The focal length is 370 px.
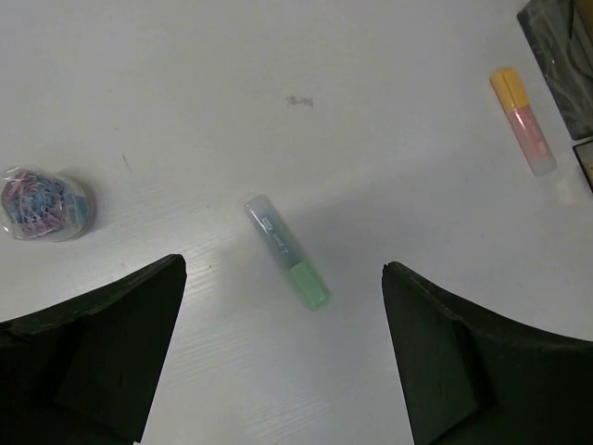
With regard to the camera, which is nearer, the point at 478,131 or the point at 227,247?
the point at 227,247

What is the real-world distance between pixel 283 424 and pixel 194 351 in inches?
4.19

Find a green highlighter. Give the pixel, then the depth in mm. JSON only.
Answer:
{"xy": [287, 252], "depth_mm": 340}

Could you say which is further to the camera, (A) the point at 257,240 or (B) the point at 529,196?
(B) the point at 529,196

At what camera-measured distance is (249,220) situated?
0.34 m

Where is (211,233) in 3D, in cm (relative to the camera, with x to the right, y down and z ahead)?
(-7.9, 0.7, 33.9)

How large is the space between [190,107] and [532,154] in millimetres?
350

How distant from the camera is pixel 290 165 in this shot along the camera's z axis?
352mm

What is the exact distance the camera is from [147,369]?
0.380ft

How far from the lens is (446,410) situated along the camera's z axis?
0.09 metres

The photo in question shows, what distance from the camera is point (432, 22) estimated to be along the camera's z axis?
1.244 ft

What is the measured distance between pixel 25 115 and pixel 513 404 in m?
0.41

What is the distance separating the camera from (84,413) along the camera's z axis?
3.24 inches

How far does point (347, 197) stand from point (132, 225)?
0.667 ft

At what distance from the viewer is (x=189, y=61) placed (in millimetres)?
347

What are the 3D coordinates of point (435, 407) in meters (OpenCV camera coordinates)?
(0.036, 0.047, 0.093)

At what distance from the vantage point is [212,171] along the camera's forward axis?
1.125 ft

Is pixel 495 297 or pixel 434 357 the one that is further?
pixel 495 297
